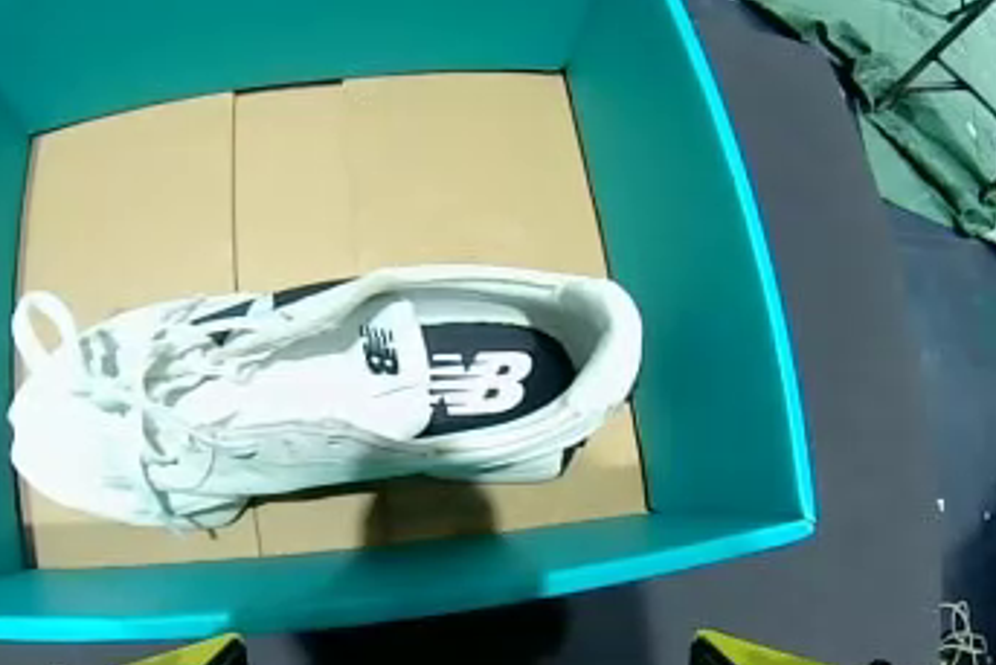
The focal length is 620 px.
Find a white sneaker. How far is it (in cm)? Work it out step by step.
Location: (329, 390)
Opposite edges: (319, 287), (332, 487)
Size in pixels = sqrt((332 - 319)**2 + (487 - 287)**2) = 200 px
Physical size ~ 7.5 cm
Depth = focal length * physical size / size in pixels = 620 * 7.5 / 200 = 23.2 cm
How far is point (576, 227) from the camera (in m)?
0.34
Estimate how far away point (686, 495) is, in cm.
29.0
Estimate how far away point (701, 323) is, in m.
0.26
